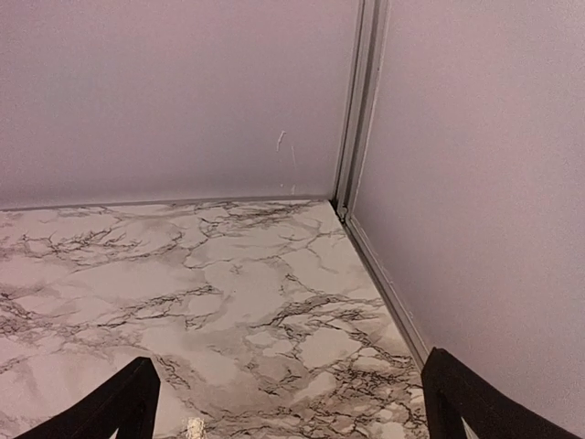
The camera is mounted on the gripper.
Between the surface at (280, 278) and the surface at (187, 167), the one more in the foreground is the surface at (280, 278).
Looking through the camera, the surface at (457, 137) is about 26.5 centimeters away.
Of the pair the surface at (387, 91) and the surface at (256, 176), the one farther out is the surface at (256, 176).
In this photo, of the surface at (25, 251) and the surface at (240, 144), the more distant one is the surface at (240, 144).
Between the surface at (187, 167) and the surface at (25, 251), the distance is 27.3 centimeters.
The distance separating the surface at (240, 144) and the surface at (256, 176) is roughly 5.8 centimeters.
